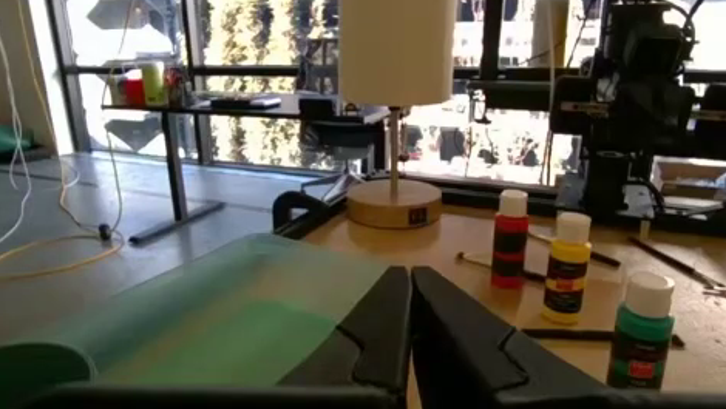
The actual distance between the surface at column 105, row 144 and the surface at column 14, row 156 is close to 0.7 metres.
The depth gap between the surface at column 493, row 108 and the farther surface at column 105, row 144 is 3.3 metres.
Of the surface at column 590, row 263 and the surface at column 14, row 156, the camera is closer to the surface at column 590, row 263.
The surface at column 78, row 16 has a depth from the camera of 4.3 metres.
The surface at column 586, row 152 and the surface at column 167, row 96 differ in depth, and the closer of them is the surface at column 586, row 152.
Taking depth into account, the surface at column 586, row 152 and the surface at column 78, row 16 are 4.9 metres apart.
